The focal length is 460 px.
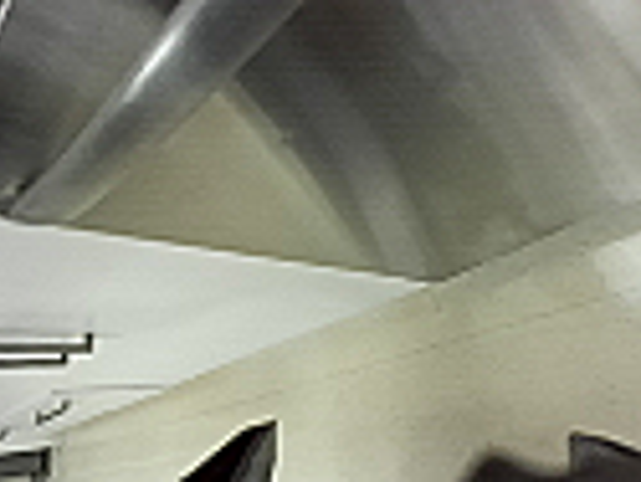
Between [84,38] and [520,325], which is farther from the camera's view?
[520,325]

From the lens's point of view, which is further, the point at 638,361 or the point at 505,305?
the point at 505,305

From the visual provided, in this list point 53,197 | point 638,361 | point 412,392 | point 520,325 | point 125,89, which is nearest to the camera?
point 125,89

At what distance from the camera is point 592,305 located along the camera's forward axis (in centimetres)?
73.8

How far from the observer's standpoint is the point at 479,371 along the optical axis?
859 millimetres

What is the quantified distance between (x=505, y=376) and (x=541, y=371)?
6.8 cm

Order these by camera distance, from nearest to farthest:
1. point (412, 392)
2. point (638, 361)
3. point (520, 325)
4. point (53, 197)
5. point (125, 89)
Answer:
point (125, 89) < point (53, 197) < point (638, 361) < point (520, 325) < point (412, 392)

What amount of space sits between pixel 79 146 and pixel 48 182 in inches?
1.93

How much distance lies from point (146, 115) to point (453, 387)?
2.670ft

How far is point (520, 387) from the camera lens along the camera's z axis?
801mm

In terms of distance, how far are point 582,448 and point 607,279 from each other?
706mm

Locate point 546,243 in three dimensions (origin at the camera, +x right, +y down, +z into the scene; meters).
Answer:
(0.409, 0.004, 0.803)

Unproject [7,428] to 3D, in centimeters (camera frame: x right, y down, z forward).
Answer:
(-104.5, 63.2, 165.3)

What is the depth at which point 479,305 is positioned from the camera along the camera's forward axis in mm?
880

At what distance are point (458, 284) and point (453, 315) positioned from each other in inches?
2.49

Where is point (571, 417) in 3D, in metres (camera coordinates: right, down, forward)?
(0.420, 0.297, 0.736)

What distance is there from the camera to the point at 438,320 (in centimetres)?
94.0

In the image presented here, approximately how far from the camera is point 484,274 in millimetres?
881

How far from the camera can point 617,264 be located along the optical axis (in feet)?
2.36

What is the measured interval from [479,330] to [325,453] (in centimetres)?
50.6

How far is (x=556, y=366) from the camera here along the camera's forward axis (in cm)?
76.4

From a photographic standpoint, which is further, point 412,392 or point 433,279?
point 412,392

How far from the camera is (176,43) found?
21.3 centimetres
